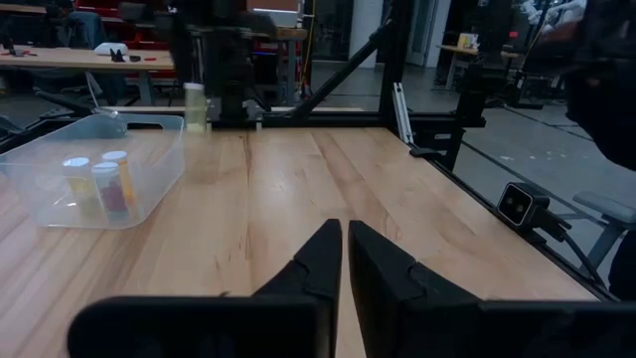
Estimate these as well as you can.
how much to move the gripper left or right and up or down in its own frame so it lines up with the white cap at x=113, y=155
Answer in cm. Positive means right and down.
[-26.2, 4.6]

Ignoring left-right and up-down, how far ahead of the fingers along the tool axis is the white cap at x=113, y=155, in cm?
27.7

